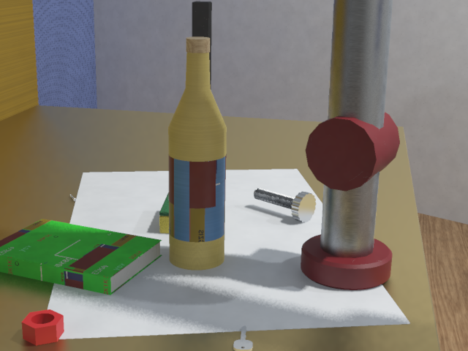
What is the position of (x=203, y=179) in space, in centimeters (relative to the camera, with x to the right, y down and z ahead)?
(-3.9, 0.5, 93.1)

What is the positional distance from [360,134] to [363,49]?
99mm

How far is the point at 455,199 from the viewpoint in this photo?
139.71 inches

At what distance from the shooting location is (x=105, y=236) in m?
1.01

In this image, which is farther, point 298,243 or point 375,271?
point 298,243

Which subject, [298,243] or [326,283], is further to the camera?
[298,243]

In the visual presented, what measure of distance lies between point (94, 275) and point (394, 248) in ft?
1.43

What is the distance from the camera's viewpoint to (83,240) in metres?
1.00

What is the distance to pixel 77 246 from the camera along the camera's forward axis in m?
0.98

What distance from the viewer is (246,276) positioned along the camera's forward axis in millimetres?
952

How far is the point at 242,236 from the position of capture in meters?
1.09

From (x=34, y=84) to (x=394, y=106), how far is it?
214.3cm

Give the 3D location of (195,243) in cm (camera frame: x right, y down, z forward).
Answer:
(-5.0, 9.0, 95.6)

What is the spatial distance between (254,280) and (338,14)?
1.146ft

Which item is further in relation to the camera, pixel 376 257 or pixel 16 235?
pixel 16 235

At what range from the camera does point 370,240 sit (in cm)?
93.3

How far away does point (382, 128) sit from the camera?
35.40 inches
